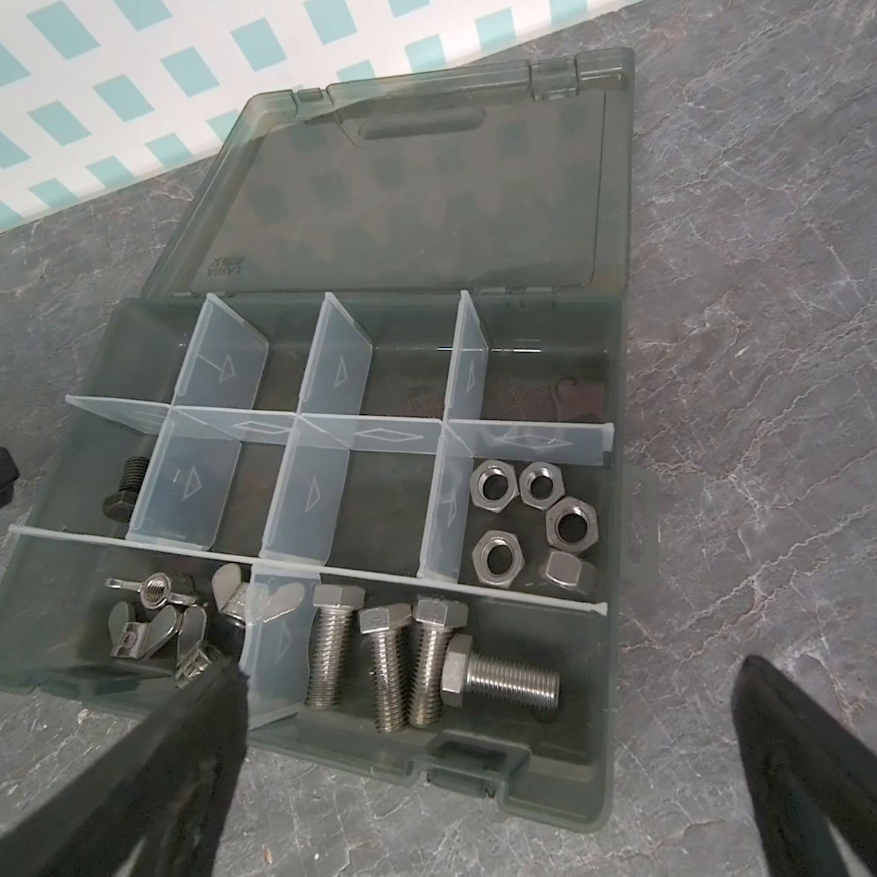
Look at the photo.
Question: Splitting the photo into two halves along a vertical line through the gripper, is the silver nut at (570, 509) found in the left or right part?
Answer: right

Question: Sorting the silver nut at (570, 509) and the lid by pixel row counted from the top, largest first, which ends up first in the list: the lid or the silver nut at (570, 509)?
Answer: the silver nut

